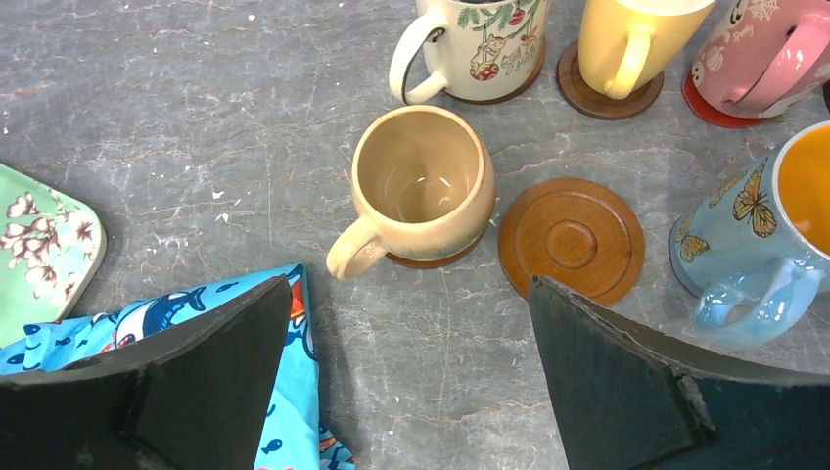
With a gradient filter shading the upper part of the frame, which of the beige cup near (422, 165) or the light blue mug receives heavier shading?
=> The beige cup.
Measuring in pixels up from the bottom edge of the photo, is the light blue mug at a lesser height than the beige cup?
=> Yes.
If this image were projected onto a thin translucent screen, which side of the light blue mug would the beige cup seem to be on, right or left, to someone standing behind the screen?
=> Right.
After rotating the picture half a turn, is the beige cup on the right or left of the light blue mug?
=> Right.
